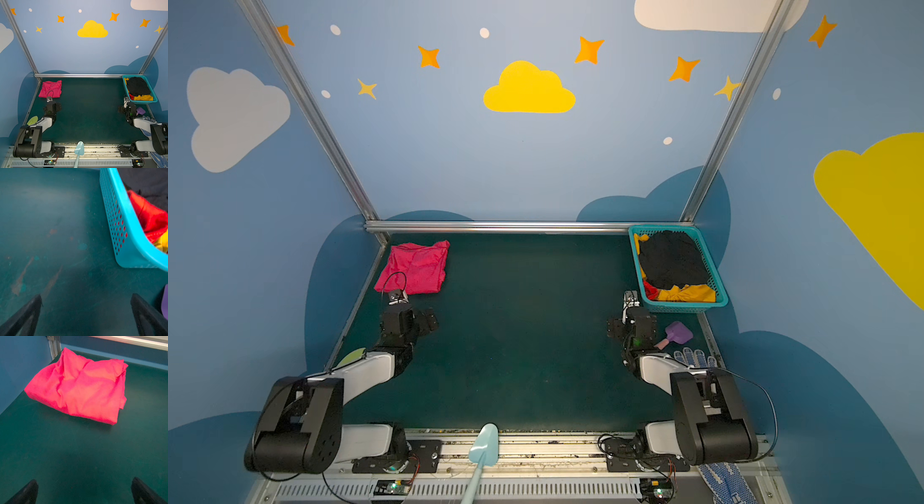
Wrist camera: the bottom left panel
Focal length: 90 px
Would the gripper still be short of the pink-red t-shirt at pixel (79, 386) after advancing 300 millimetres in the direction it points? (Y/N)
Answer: N
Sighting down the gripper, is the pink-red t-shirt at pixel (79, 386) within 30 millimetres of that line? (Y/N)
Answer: N
